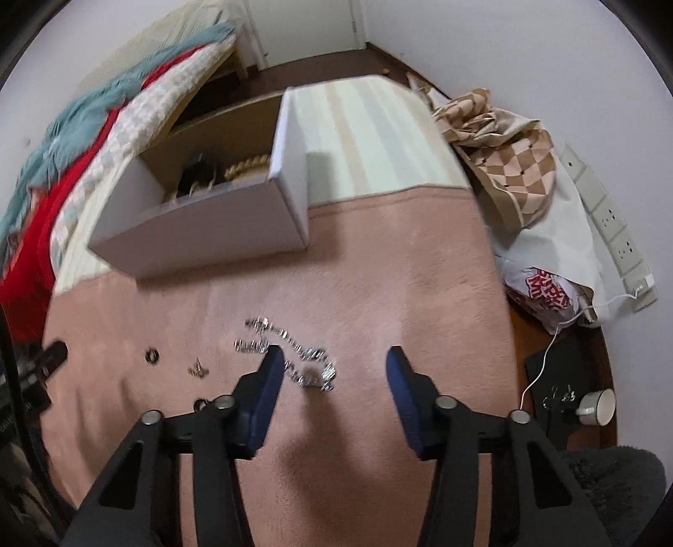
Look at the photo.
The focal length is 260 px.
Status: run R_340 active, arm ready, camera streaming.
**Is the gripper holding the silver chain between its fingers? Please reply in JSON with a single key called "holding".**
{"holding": false}

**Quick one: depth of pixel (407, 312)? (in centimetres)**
15.4 centimetres

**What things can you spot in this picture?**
I can see a gripper, an open box, some small jewelry-like pieces including a silver chain, piled fabrics, a white cable, a row of wall sockets, a cup and a door.

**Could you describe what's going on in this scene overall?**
A dark two-fingered gripper hangs over a pinkish-brown surface where a silver chain and a few tiny items are lying. Behind them is an open box with a few things inside, and the room around it has colorful fabrics on the left and wall sockets with a white cable on the right.

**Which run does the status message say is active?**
The active run is R_340.

